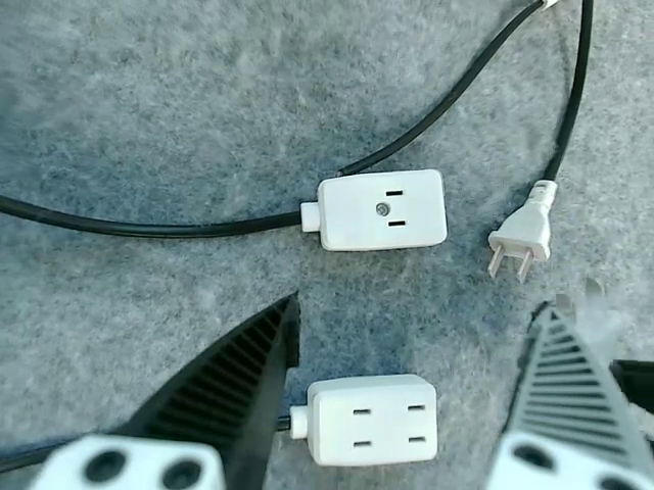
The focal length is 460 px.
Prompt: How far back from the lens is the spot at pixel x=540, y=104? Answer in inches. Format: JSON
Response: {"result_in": 9.3}

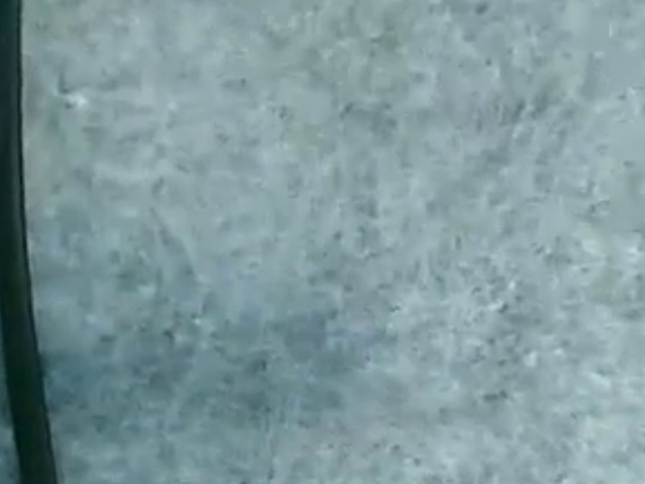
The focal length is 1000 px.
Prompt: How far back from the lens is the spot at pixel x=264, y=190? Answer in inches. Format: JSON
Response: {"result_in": 7.0}

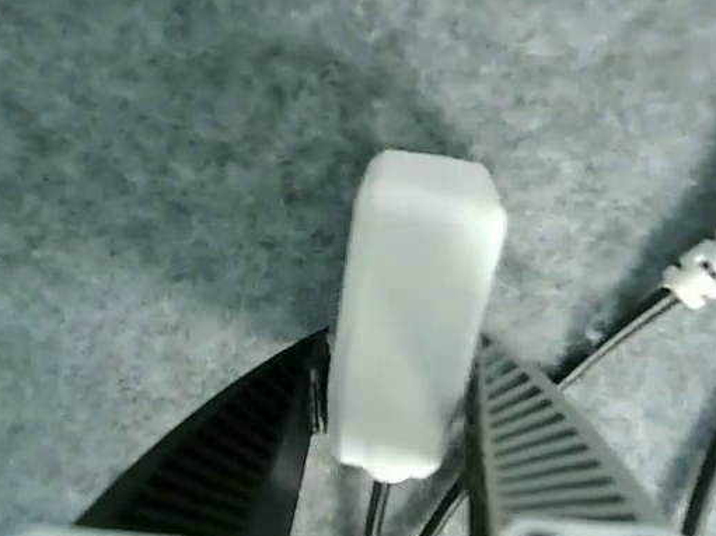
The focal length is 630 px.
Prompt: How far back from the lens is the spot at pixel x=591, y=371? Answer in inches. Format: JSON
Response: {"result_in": 5.4}

